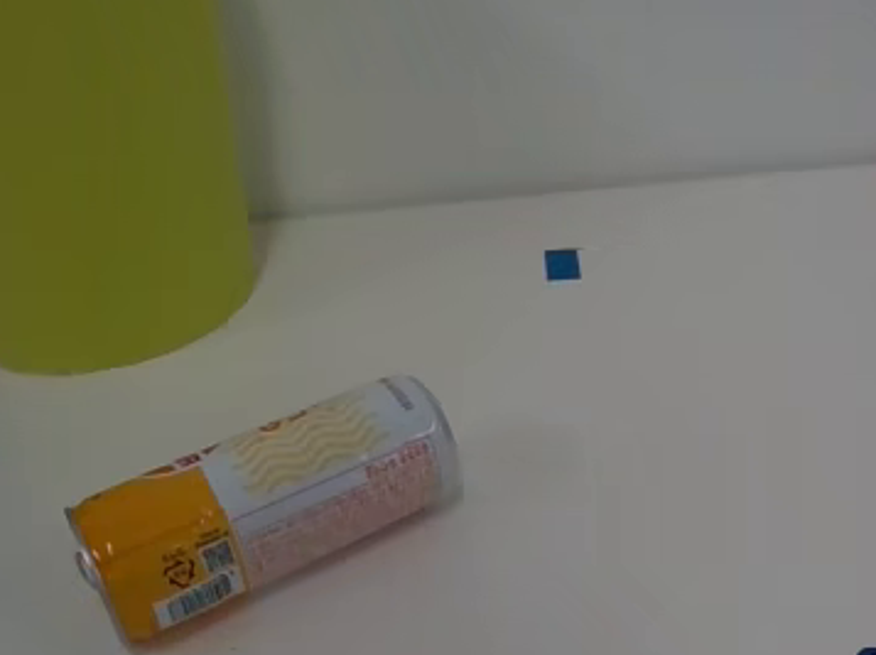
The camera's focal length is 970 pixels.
the can at x=261, y=504 length estimate (inches) = 5.2
point-to-point distance the light green bin at x=82, y=104–the can at x=261, y=504 (inches) = 8.2
